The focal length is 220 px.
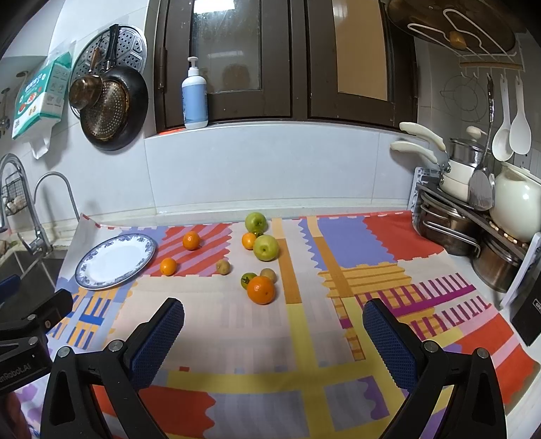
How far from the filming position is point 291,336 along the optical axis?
25.3 cm

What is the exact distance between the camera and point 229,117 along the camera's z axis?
510mm

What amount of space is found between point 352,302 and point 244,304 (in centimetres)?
16.7

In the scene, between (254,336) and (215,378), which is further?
(254,336)

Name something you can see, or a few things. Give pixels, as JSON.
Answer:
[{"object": "cream kettle", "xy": [517, 207]}]

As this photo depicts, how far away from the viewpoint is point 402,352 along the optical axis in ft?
0.20

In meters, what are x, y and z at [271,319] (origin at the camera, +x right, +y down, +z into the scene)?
(0.002, 0.140, 0.281)

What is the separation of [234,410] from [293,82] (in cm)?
64.3

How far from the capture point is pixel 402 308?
0.911 feet

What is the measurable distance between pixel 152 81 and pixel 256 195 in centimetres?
43.2

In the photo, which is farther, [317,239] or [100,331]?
[317,239]

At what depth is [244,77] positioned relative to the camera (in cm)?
47.7

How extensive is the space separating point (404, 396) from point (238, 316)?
251 millimetres

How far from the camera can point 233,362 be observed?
0.714ft

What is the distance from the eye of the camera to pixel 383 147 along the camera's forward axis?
0.49 meters

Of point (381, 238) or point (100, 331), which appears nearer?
point (100, 331)

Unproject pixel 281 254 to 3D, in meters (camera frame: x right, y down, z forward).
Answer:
(0.021, 0.070, 0.428)

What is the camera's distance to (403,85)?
18.53 inches
